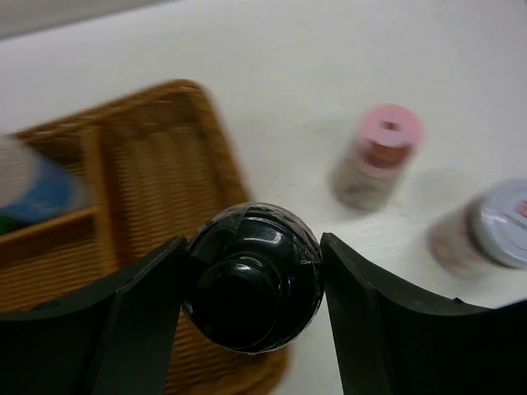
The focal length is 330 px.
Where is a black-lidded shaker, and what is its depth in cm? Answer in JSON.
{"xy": [252, 276], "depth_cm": 10.3}
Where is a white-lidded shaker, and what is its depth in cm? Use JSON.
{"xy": [490, 226], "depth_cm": 20.9}
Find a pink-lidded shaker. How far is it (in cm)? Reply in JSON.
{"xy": [379, 156], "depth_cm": 23.0}
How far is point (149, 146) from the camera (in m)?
0.35
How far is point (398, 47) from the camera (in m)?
0.37
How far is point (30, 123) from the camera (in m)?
0.38
